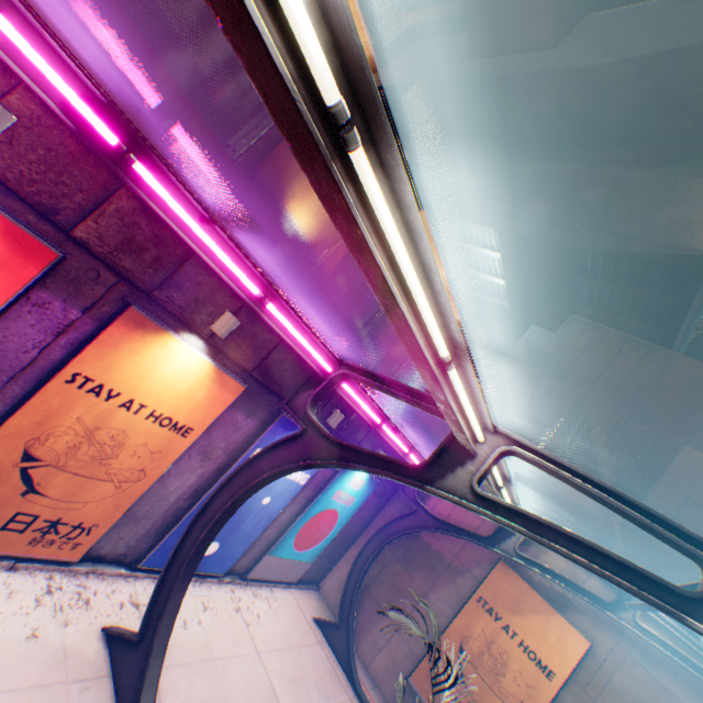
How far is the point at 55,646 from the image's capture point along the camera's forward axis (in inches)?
210

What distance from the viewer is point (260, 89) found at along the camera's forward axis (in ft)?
5.34

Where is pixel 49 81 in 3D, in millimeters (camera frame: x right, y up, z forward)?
(-2696, 2411, 3143)

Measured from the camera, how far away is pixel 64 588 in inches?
242

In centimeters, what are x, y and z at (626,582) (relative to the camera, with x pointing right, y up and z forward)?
(288, -242, 368)

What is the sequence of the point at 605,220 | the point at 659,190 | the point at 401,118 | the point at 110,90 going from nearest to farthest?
the point at 110,90, the point at 659,190, the point at 605,220, the point at 401,118

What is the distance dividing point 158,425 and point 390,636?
35.3ft

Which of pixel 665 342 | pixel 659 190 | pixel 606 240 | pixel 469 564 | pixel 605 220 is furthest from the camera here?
pixel 665 342

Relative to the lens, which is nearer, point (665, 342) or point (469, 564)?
point (469, 564)

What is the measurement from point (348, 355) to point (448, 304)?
19.2ft

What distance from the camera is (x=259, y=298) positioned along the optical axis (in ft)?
17.2

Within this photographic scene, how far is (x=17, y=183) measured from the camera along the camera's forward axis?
3951mm

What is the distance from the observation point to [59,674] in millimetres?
5090

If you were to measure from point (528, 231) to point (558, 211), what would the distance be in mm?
2018

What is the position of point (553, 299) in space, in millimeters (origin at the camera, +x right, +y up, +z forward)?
(7549, 1954, 13164)

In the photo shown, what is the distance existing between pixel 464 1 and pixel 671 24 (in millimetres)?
4052

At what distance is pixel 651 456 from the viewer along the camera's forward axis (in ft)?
36.8

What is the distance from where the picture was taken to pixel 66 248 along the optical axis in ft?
14.7

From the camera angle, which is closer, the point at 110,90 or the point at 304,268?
the point at 110,90

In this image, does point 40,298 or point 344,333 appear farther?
point 344,333

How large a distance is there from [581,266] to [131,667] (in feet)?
54.1

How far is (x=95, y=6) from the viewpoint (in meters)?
3.75

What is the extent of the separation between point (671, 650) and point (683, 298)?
31.4ft
